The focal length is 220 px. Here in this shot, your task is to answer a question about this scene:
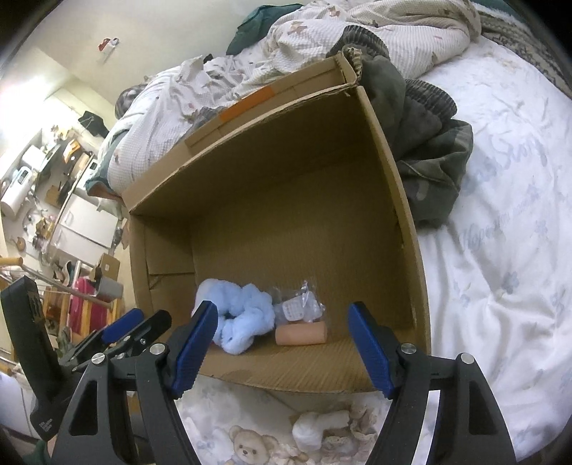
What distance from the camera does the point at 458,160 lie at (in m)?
0.144

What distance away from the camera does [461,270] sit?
0.537ft

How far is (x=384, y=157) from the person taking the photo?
104mm

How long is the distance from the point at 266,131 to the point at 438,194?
163 mm

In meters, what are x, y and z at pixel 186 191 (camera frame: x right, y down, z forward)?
(-0.106, -0.061, 0.217)

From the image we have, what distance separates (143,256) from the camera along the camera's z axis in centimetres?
23.6

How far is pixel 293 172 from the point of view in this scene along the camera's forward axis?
224 mm

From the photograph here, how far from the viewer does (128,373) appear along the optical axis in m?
0.061

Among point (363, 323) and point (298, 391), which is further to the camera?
point (298, 391)

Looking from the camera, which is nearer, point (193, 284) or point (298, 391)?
point (298, 391)

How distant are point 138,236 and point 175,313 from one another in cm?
11.3

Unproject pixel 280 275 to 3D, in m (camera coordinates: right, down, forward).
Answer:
(-0.004, 0.030, 0.239)

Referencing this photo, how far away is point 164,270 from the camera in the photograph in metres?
0.261

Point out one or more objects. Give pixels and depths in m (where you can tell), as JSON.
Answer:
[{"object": "clear plastic packet", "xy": [299, 308]}, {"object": "fluffy light-blue soft toy", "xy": [240, 318], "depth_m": 0.208}, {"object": "white floral sheet", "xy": [501, 250]}, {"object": "beige roll", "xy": [302, 334], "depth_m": 0.199}]

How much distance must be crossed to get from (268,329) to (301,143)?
17.6 cm

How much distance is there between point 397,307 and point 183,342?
178 millimetres

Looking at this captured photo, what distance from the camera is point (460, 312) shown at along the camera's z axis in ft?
0.481

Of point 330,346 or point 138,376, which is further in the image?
point 330,346
